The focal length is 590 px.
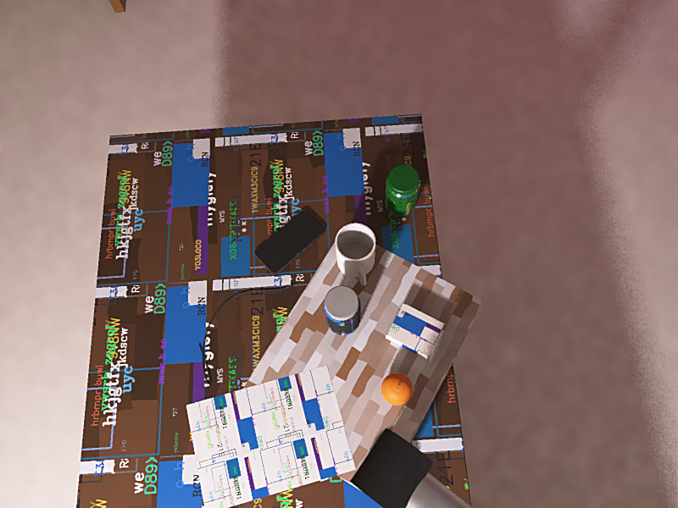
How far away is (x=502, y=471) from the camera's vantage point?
1.70 meters

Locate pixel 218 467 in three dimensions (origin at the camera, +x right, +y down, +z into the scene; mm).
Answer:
(-236, 418, 1147)

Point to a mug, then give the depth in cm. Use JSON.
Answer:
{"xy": [355, 247], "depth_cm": 129.5}

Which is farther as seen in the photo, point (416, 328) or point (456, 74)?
point (456, 74)

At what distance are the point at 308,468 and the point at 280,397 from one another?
0.485ft

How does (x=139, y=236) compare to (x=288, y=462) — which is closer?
(x=288, y=462)

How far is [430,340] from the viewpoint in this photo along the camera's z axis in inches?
46.94

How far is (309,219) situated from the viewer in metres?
1.32

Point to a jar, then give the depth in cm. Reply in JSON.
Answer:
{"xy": [402, 190], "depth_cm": 121.2}

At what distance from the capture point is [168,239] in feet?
4.34

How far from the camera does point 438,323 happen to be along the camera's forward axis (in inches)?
47.40

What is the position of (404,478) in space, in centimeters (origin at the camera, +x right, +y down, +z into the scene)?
(7.1, 24.3, 63.4)

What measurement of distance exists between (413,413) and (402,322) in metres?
0.18

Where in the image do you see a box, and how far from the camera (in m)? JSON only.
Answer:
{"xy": [414, 330], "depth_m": 1.201}

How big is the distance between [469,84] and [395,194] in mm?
1125

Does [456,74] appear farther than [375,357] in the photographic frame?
Yes

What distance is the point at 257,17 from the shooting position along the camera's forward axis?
231.2 centimetres

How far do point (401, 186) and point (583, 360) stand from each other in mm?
972

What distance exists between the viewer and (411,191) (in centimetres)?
121.7

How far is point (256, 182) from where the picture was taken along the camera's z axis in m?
1.36
